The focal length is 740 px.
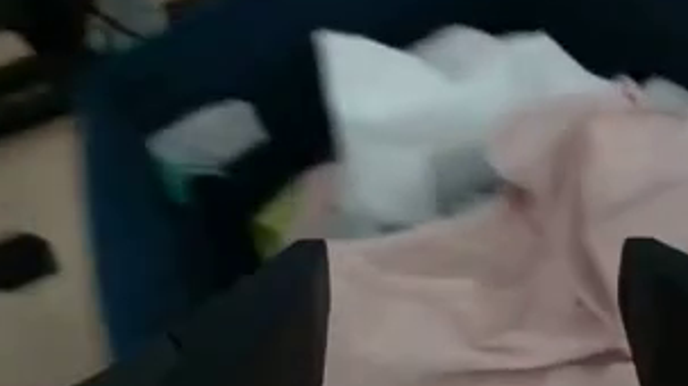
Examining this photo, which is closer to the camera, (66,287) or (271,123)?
(271,123)

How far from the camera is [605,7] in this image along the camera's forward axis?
0.361m

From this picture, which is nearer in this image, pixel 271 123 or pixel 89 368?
pixel 271 123

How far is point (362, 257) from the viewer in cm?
26.8

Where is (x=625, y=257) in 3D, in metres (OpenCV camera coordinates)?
(0.041, 0.009, 0.104)

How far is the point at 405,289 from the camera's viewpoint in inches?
10.42

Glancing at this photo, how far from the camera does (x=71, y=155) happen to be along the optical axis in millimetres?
657

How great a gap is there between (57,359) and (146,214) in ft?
0.889

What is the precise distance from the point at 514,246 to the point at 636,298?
171 millimetres

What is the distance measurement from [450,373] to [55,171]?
0.497m

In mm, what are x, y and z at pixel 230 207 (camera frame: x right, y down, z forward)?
(-58, 7, 392)

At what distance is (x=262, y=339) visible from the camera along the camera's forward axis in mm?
74

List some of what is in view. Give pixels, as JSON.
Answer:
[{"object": "pink garment", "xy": [584, 253]}]

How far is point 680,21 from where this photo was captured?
1.067 ft

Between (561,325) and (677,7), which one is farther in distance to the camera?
(677,7)

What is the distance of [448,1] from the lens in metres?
0.379

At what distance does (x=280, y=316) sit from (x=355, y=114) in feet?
0.750

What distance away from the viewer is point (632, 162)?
0.249m
